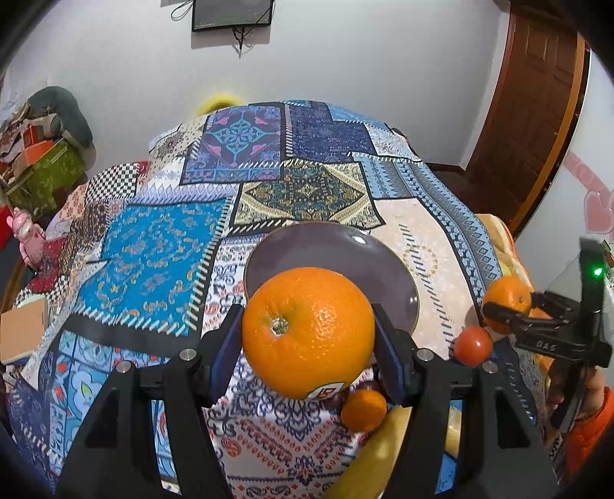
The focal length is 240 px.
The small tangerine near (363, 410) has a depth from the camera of 14.1 cm.
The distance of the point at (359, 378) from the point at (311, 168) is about 37.0 cm.
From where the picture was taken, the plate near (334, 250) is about 29.6 cm away.
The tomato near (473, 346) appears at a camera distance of 18.4 cm.
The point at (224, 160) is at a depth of 43.2 cm.
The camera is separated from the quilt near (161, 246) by 28.0 cm.
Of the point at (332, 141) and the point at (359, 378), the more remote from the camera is the point at (332, 141).
